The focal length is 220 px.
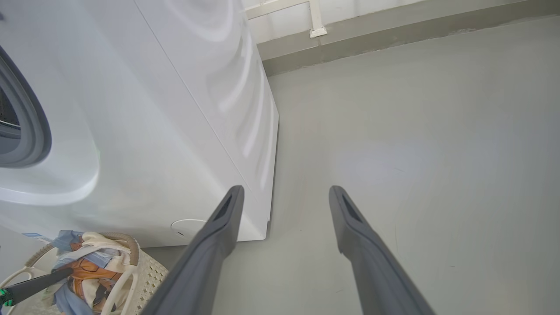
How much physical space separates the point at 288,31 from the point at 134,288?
0.999 metres

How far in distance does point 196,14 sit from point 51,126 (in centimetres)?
22.4

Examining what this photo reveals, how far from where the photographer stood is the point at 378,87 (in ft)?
2.139

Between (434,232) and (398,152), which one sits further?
(398,152)

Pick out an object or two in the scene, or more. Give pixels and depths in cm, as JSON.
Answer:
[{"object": "low skirting", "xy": [393, 39], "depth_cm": 76.9}, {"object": "round cap", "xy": [186, 227], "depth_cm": 38.1}]

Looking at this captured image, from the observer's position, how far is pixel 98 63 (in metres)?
0.164

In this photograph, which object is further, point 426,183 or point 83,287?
point 426,183

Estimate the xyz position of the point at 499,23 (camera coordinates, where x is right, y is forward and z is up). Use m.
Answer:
(0.761, 0.692, 0.462)

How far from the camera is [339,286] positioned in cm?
33.2

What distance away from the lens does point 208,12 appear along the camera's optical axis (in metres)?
0.297

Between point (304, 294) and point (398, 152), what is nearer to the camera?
point (304, 294)

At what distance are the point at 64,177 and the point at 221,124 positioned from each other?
26.4 cm

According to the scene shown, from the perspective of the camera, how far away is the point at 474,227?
1.075 ft

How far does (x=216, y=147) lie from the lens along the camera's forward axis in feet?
0.910

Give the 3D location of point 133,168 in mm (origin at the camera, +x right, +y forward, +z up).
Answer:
(-181, 260, -15)

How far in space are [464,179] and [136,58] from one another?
522 millimetres

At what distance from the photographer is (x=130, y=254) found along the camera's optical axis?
0.328 meters

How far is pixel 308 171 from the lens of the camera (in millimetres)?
513
